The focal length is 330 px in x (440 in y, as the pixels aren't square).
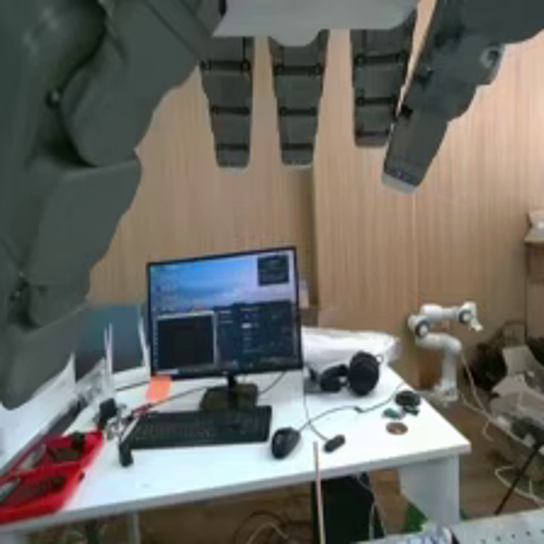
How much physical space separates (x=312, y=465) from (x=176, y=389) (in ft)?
2.284

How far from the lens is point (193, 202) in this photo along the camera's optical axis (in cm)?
286.2

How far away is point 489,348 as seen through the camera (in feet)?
9.687

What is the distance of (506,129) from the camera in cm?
293.1

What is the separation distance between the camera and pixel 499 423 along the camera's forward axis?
2017 millimetres

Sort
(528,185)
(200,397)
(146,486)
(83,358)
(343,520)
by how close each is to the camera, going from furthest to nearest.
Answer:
(528,185) → (83,358) → (200,397) → (343,520) → (146,486)

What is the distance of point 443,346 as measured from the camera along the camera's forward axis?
268.3 centimetres

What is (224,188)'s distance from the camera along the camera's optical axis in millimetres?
2875

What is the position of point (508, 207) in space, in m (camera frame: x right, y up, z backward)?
(2.106, 0.432, -2.978)

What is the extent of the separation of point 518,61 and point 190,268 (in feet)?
10.755

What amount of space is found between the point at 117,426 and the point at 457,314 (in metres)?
2.617

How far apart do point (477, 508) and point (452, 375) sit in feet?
3.410

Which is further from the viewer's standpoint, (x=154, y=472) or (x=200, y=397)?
(x=200, y=397)

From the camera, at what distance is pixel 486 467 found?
6.775 feet

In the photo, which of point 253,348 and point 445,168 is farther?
point 445,168

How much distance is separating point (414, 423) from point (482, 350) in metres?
2.520

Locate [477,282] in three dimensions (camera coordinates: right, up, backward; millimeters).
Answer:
(1829, -80, -2997)

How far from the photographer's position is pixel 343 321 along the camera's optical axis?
109.97 inches

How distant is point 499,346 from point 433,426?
262.2 centimetres

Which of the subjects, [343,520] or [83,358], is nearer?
[343,520]

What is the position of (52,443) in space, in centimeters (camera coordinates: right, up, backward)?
(-68.4, -39.7, -101.1)

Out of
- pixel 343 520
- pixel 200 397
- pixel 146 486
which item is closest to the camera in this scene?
pixel 146 486

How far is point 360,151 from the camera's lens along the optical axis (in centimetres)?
272.0
